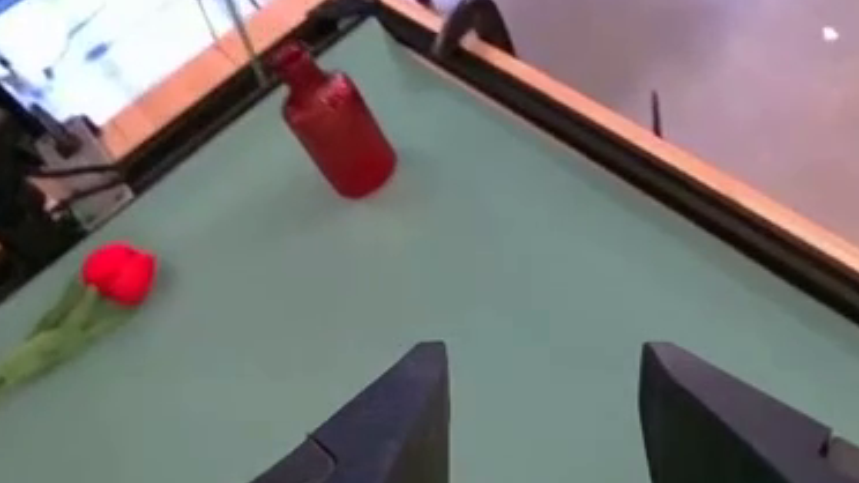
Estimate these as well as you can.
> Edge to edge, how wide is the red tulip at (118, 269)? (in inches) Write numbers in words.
Two inches.
